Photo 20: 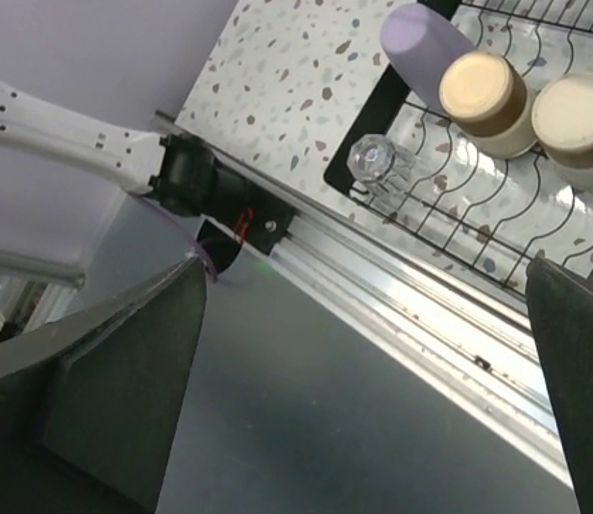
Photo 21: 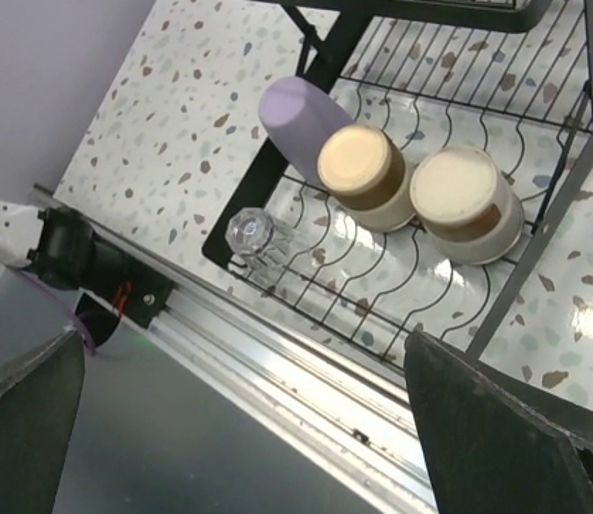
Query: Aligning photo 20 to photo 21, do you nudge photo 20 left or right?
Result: left
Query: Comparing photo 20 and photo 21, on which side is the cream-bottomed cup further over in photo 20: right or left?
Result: right
